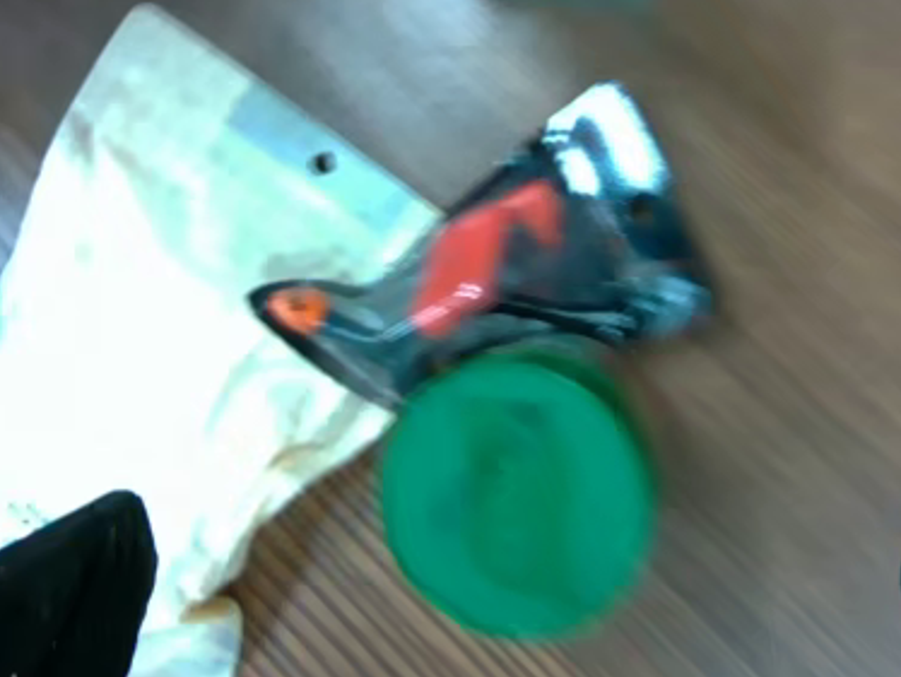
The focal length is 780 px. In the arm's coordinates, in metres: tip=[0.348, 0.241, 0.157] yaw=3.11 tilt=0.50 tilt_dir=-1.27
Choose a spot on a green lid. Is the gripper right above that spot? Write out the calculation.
Green lid: at (519, 480)
Spot straight below the gripper: (595, 413)
Gap right in the picture: about -0.017 m
Gap up in the picture: about -0.017 m
Picture right, in the arm's axes = (cos(yaw), sin(yaw)) = (cos(3.11), sin(3.11)) = (-1.000, 0.032)
Picture up, in the arm's axes = (-sin(yaw), cos(yaw)) = (-0.032, -1.000)
Move = gap right * picture right + gap up * picture up = -0.017 * (-1.000, 0.032) + (-0.017) * (-0.032, -1.000) = (0.018, 0.016) m
New position = tip + move = (0.348, 0.241) + (0.018, 0.016) = (0.366, 0.257) m
Distance to move = sqrt(0.018^2 + 0.016^2) = 0.024 m
Lined up (within 0.02 m)? 0.024 >= 0.02, so no
